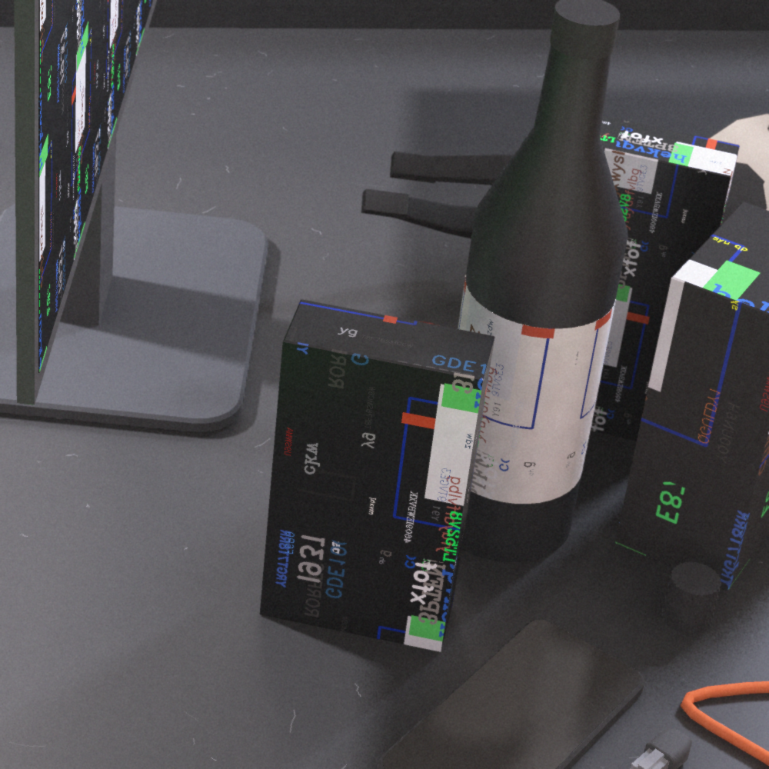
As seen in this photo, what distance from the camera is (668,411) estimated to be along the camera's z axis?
1.05 meters

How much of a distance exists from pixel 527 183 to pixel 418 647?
0.24 meters

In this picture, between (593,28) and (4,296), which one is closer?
(593,28)

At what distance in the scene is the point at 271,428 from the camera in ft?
3.83

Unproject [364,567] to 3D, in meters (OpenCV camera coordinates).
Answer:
(-0.010, 0.090, 1.009)

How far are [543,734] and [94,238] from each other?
0.40 m

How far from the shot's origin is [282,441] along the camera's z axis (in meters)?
0.97

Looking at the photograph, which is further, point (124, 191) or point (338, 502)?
point (124, 191)

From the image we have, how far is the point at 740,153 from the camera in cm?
126.1

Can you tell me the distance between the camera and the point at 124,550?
1.07 metres

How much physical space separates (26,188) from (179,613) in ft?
0.89

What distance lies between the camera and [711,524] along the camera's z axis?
1.07 metres

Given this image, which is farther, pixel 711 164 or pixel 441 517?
pixel 711 164

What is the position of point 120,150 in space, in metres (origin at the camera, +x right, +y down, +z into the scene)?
(-0.179, -0.159, 1.403)

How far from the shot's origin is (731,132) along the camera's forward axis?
1.27m

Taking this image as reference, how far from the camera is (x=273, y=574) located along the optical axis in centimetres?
102.2

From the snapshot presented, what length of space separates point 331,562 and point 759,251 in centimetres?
26.7
